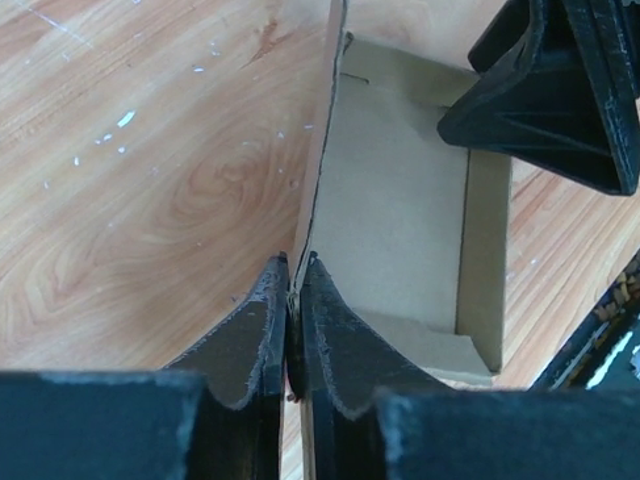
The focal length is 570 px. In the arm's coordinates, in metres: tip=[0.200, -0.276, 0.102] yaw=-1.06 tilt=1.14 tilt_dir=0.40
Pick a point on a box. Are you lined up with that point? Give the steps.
Box: pixel (408, 196)
Going straight down, the gripper lands at: (239, 293)
Offset right in the picture ≈ 0.074 m
Offset up in the picture ≈ 0.046 m
Picture right, in the arm's axes = (cos(yaw), sin(yaw)) = (cos(-1.06), sin(-1.06)) = (0.489, -0.872)
Picture up, in the arm's axes = (-sin(yaw), cos(yaw)) = (0.872, 0.489)
Move = offset right × picture right + offset up × picture up = 0.074 × (0.489, -0.872) + 0.046 × (0.872, 0.489) = (0.076, -0.042) m
Goal = tip + move = (0.200, -0.276) + (0.076, -0.042) = (0.276, -0.318) m
Distance to move = √(0.076² + (-0.042)²) = 0.087 m
Lined up (within 0.02 m)? 0.087 ≥ 0.02, so no
